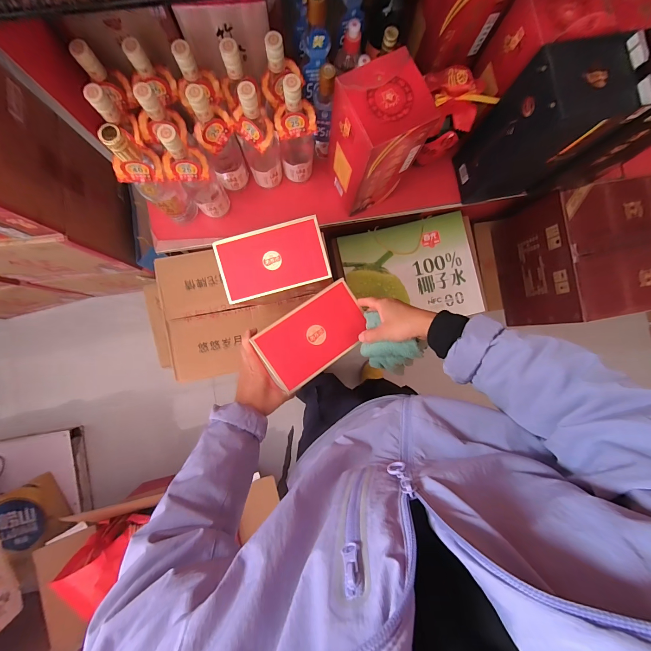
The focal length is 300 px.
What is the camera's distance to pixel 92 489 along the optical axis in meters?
1.24

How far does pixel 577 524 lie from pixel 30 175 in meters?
0.95

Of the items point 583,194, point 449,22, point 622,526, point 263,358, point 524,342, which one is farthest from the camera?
point 583,194

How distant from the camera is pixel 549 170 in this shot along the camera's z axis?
2.117 ft

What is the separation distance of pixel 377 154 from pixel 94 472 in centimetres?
157.7

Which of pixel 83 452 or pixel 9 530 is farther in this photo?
pixel 83 452

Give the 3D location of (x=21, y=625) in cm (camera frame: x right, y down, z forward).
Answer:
(-90.0, 88.8, 88.5)

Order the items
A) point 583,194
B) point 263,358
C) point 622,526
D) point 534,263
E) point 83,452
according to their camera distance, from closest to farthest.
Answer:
point 622,526 → point 263,358 → point 583,194 → point 534,263 → point 83,452

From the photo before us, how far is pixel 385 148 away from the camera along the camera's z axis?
483 millimetres

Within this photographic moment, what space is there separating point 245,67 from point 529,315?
3.284 feet

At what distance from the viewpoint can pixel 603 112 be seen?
1.598 ft

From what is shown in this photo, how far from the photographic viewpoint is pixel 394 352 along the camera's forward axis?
0.45 m

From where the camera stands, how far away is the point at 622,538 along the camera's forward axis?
0.484ft

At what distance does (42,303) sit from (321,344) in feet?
4.32

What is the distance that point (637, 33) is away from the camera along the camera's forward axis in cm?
47.8

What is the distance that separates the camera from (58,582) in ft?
2.63

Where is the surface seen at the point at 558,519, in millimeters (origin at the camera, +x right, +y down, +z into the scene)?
(137, 114, 176)

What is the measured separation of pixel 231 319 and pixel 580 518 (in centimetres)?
74.1

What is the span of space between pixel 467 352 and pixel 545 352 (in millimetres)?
75

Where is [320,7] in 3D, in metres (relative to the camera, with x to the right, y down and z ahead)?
(-0.008, -0.513, 0.482)

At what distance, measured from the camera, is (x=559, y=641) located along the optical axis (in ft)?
0.35

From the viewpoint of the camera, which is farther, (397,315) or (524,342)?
(397,315)

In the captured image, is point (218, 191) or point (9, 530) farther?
point (9, 530)
